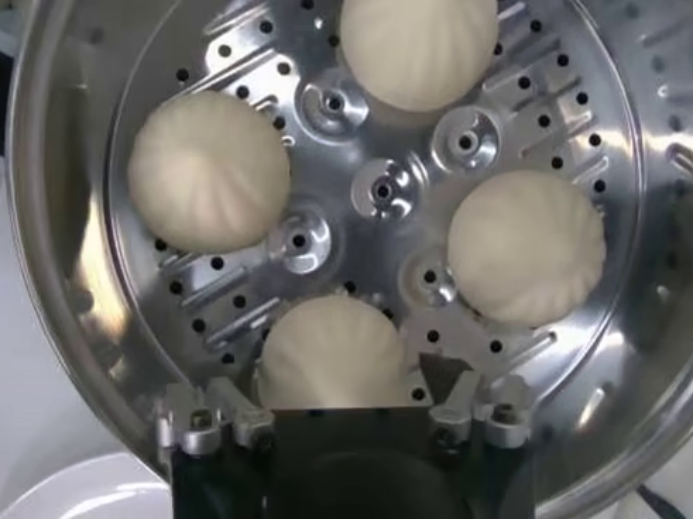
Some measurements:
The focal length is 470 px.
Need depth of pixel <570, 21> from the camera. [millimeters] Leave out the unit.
226

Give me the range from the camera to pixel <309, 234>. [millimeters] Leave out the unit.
224

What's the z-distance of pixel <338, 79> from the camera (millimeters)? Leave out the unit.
223

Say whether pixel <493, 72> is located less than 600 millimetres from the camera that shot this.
Yep.

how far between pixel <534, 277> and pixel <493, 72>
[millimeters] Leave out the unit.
100

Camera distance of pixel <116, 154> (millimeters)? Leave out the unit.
212

